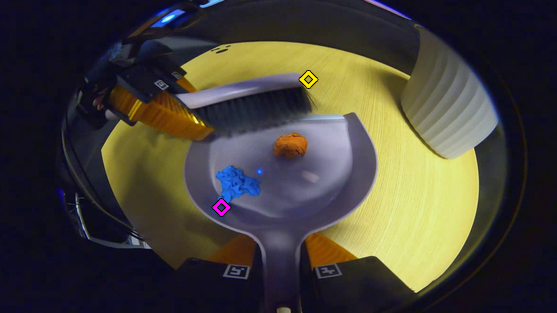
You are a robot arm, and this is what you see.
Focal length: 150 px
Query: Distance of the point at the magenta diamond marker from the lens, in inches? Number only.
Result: 5.3
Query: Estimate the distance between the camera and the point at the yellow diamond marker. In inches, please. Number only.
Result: 9.6
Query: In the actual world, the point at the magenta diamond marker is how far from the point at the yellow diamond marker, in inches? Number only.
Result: 10.7
